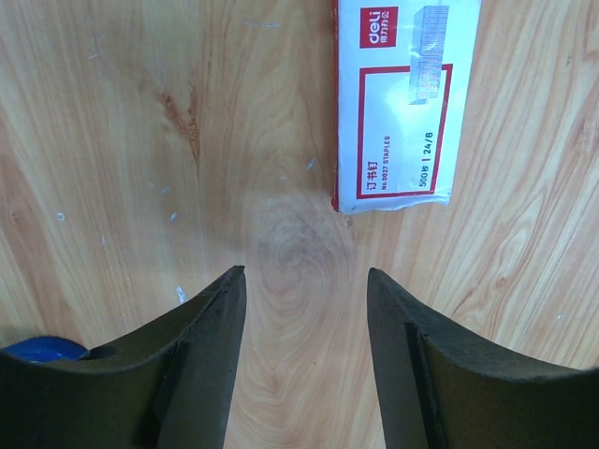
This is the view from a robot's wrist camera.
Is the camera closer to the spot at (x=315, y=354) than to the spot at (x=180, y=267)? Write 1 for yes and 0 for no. 0
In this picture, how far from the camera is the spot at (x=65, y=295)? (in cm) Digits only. 16.8
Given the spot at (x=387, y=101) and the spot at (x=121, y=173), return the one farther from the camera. spot at (x=121, y=173)
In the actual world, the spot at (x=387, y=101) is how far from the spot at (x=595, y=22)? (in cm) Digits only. 6.9
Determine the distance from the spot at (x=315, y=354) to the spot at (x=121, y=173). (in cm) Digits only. 11.8
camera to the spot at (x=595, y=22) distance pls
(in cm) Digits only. 12.0
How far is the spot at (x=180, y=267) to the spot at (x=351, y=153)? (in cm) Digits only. 8.3
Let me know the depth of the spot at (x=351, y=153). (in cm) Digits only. 12.7
